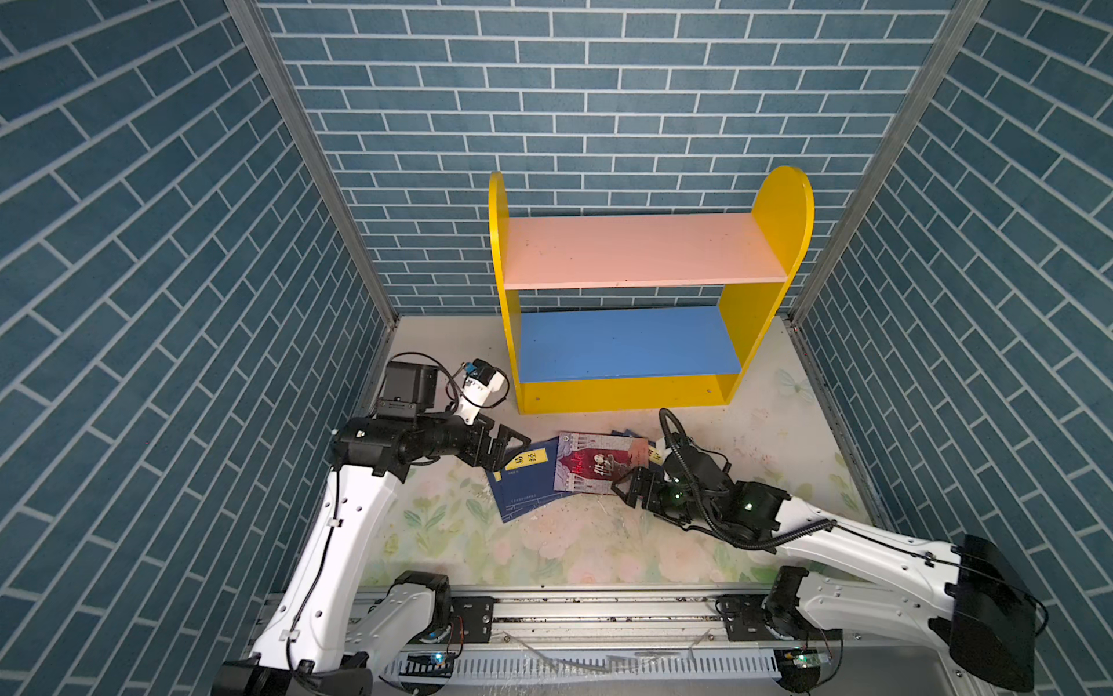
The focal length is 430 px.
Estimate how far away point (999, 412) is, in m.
0.671
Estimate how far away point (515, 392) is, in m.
0.964
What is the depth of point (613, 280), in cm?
72.9
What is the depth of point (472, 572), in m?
0.811
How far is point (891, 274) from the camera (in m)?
0.910
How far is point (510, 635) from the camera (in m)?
0.739
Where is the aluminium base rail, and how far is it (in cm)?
(531, 627), 74.5 cm
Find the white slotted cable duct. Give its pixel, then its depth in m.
(498, 660), 0.716 m
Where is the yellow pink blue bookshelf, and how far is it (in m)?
(571, 359), 0.939 m
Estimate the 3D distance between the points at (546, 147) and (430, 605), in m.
0.874
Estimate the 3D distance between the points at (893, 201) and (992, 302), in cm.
32.8
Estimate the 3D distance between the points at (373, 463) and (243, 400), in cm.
43.2
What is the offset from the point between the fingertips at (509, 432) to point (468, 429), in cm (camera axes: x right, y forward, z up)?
-4.6, -9.1, 2.1
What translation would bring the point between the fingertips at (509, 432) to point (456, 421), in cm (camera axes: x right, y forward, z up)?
-6.1, -9.8, 3.3
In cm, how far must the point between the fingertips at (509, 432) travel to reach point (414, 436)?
21.8
